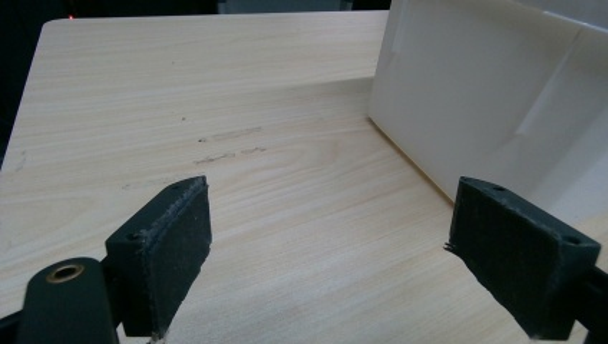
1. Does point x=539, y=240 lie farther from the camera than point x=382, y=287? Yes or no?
No.
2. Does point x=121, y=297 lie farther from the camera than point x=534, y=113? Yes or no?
No.
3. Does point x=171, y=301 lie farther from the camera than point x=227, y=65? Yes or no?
No.
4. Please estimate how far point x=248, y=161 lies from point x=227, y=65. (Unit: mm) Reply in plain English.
I get 163 millimeters.
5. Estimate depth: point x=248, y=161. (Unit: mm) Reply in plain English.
The camera is 228 millimeters from point x=248, y=161.
